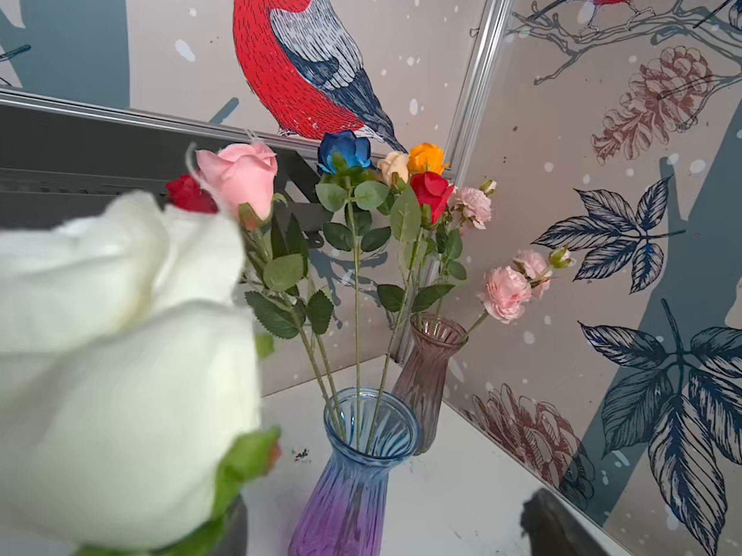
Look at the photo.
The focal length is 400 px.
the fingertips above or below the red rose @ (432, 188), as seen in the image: below
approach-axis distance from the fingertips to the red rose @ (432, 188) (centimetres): 38.5
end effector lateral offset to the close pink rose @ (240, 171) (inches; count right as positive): -3.9
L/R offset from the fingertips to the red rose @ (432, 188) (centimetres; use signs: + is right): 5.9
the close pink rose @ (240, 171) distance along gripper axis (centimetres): 22.5
